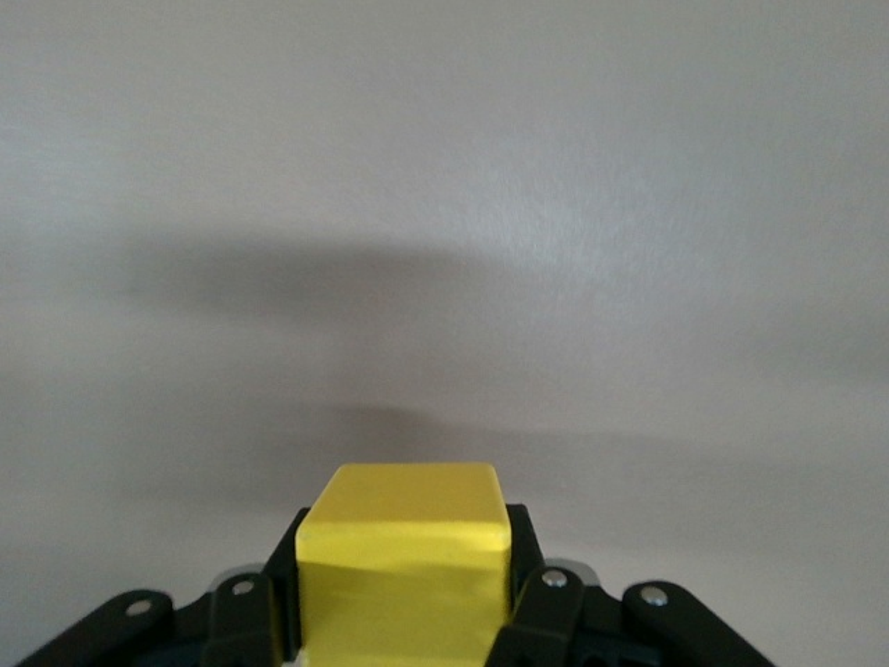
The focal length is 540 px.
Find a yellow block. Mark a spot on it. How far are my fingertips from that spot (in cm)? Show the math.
Where the fingertips would meet: pixel (412, 531), depth ≈ 16.4 cm
Yellow block: pixel (403, 542), depth ≈ 12.4 cm
Ahead = object depth - fingertip depth = 12.4 - 16.4 = -4.0 cm
Right of the fingertips ≈ 0.1 cm
Down from the fingertips ≈ -1.2 cm
Straight-line distance = sqrt(ahead^2 + right^2 + down^2) = sqrt((-4.0)^2 + 0.1^2 + (-1.2)^2) = 4.2 cm
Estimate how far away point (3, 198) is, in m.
0.218
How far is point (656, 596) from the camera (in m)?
0.104
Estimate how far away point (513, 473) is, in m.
0.236
